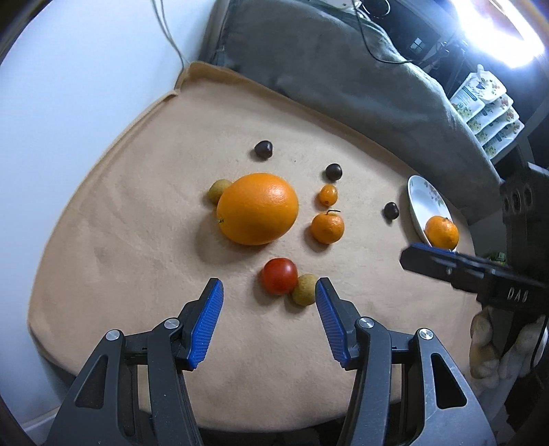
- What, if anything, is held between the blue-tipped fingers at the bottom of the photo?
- Nothing
- What's the range from the camera to point 382,290? No need to be exact. Write numbers in words.
- twenty-two centimetres
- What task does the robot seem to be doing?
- Picking up fruit
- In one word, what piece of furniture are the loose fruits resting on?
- Table
- What's the distance from my viewpoint to the tomato seen at 279,275? No need to be exact. Write numbers in words.
- seventeen centimetres
- Say the depth of point 170,141. No need to be exact. Write numbers in words.
- twenty-one centimetres
